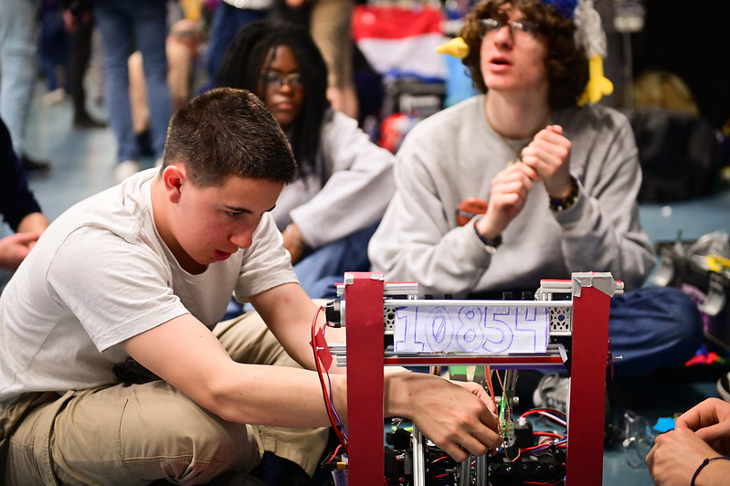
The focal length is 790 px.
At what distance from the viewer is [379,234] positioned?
2.41m

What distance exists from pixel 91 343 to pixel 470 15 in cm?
150

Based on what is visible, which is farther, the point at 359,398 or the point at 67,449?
the point at 67,449

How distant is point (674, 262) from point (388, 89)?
9.78ft

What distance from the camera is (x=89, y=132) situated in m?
6.43

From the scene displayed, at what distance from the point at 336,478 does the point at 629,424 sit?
3.22 ft

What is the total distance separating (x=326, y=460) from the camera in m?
1.67

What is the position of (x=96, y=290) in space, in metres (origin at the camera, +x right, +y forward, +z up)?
(-0.49, 1.42, -0.09)

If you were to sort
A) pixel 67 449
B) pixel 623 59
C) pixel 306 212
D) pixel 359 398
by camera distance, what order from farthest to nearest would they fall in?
pixel 623 59 > pixel 306 212 > pixel 67 449 > pixel 359 398

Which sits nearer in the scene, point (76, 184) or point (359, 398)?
point (359, 398)

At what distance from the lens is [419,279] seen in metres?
2.24

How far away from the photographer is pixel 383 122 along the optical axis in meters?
5.25

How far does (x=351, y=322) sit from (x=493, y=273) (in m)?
1.14

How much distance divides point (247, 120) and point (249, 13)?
3059 millimetres

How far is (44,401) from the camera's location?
5.44 feet

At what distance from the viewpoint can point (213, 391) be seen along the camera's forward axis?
1.39 metres

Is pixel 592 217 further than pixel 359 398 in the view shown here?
Yes

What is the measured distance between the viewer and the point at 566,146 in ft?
6.59

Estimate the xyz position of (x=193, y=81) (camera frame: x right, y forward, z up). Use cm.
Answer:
(-136, 620, 127)

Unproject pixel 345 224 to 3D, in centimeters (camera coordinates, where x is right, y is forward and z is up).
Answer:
(-7, 278, 7)

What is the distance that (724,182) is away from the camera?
4801 mm

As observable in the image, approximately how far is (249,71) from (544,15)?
1.08 meters

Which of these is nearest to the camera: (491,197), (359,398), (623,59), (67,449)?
(359,398)
